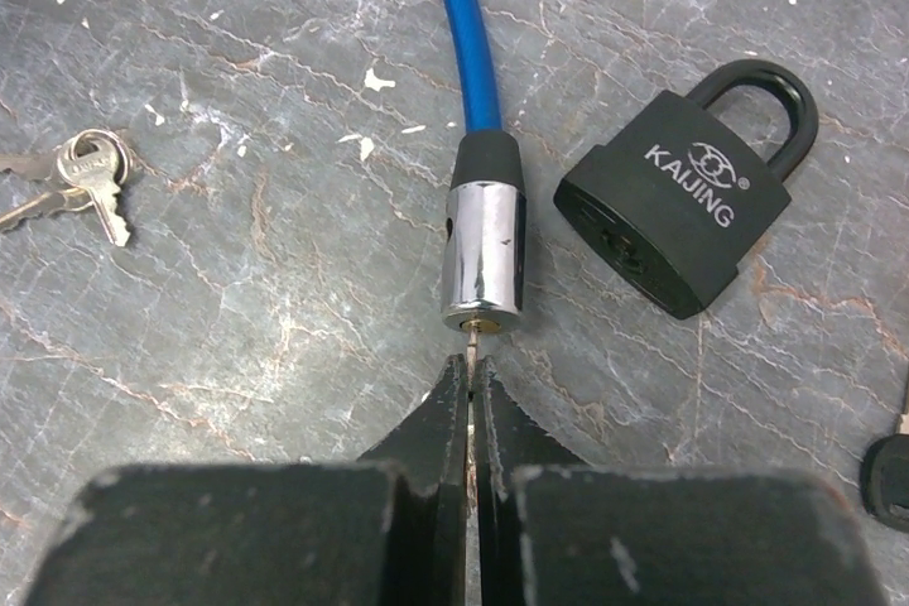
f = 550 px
If I tell someone standing where the camera is to look right of the black padlock to find the key at (907, 467), is that correct advice?
A: yes
B: no
A
Measuring how far the key at (907, 467) is from the black padlock, with the tape's end hooked on the key at (907, 467), which way does the tape run across the photo: right or left?
A: right
B: left
B
A scan reads the image's pixels row by row starting from the bottom. Which does it reach first, the key at (907, 467) or the black padlock?
A: the black padlock
B: the key
B
